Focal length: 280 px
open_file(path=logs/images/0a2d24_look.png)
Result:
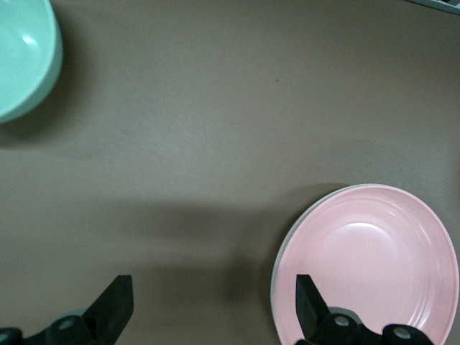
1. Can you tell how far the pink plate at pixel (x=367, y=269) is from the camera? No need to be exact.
~29 cm.
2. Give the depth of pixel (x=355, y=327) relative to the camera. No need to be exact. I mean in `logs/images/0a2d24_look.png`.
~10 cm.
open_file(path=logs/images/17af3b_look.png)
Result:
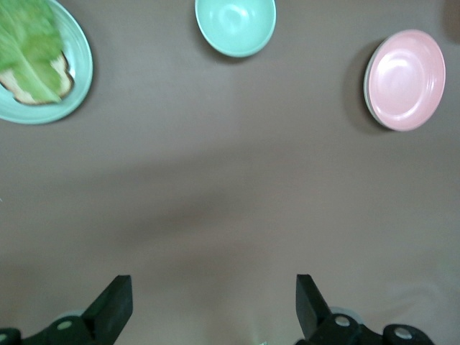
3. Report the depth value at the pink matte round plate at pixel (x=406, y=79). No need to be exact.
~60 cm.
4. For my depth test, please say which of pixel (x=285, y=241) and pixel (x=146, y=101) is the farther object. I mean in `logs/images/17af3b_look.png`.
Pixel (x=285, y=241).
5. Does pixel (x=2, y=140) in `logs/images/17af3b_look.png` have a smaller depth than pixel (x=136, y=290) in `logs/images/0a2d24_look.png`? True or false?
False.
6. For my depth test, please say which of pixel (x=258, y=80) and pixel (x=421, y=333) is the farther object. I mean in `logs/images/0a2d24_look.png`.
Pixel (x=258, y=80).
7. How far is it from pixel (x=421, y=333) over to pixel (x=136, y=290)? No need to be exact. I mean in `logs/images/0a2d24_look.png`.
~23 cm.
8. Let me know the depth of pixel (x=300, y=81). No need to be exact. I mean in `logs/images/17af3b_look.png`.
~56 cm.
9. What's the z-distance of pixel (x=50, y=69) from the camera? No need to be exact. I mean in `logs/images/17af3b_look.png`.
~43 cm.
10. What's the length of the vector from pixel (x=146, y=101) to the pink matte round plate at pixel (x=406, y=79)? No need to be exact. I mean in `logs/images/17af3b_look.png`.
~55 cm.
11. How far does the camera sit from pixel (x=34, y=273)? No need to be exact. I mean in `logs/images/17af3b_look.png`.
~52 cm.
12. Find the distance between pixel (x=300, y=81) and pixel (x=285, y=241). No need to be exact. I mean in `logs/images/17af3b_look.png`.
~35 cm.
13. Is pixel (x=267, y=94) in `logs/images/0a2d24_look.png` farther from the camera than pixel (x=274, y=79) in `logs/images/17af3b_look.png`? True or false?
False.
